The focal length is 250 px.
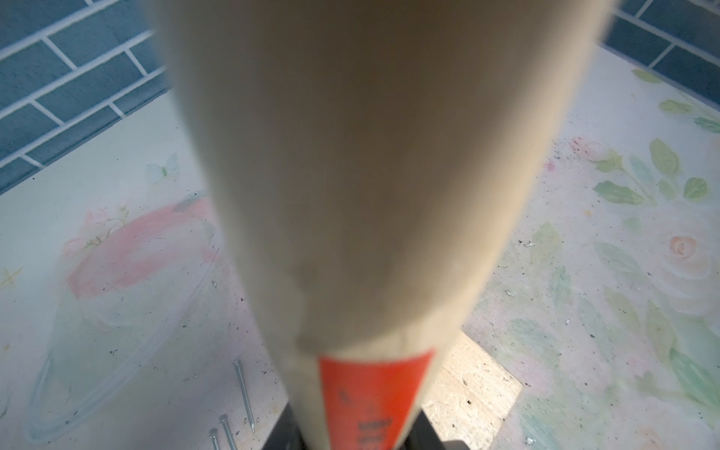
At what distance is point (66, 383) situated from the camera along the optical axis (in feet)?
0.786

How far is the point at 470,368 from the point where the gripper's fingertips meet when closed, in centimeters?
15.0

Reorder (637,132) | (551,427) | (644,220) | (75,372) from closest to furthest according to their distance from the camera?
(551,427), (75,372), (644,220), (637,132)

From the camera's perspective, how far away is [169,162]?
0.322 m

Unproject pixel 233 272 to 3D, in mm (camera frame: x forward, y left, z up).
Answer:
(274, 129, -32)

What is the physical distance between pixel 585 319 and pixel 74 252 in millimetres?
551

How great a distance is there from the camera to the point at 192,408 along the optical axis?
231 mm

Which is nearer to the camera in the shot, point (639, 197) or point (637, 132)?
point (639, 197)

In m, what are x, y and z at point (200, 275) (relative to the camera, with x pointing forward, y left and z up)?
(0.273, 0.163, -0.035)

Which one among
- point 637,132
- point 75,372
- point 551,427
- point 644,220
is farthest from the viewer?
point 637,132

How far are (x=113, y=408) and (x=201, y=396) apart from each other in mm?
82

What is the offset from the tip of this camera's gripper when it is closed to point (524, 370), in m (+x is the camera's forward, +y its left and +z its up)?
(0.142, -0.163, -0.063)

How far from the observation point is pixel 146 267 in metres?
0.276

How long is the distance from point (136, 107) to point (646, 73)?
0.728 metres

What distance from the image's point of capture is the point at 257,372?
9.47 inches

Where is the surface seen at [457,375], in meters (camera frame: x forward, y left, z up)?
(0.200, -0.084, -0.100)

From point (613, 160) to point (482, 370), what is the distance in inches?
12.25

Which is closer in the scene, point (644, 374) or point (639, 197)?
point (644, 374)

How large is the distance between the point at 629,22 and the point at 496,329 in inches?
19.50

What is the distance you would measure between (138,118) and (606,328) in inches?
23.74

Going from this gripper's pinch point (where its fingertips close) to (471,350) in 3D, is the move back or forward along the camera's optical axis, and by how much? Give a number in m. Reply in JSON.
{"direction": "forward", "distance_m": 0.111}

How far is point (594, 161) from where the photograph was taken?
0.312 meters

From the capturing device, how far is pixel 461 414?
19.2 centimetres

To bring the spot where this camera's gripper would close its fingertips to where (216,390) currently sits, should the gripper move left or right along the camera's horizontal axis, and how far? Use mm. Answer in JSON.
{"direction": "left", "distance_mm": 126}

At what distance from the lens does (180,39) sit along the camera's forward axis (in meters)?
0.071

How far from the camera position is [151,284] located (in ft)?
0.887

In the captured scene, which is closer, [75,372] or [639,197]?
[75,372]
